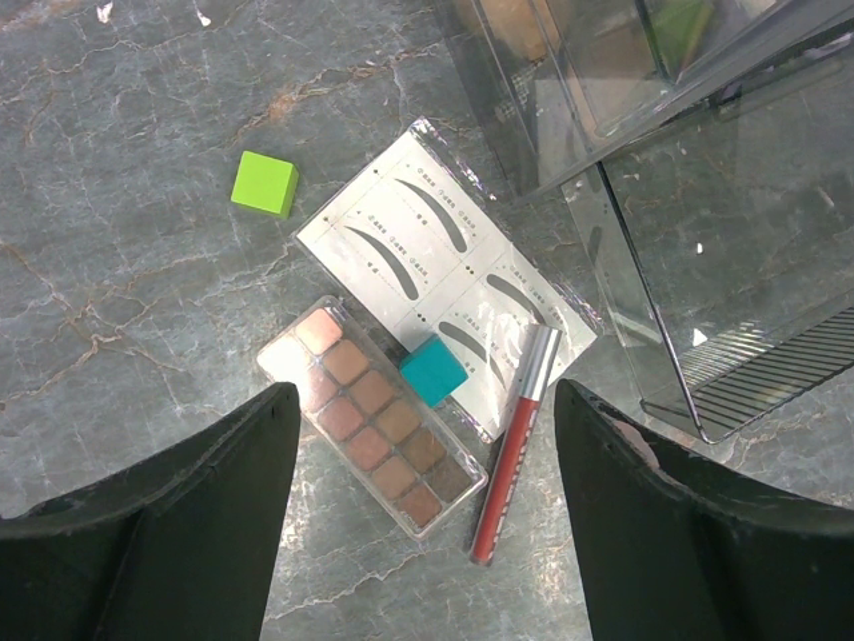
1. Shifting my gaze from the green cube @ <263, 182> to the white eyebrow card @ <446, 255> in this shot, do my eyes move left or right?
Right.
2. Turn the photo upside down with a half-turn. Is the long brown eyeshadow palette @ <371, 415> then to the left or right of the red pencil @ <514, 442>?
Right.
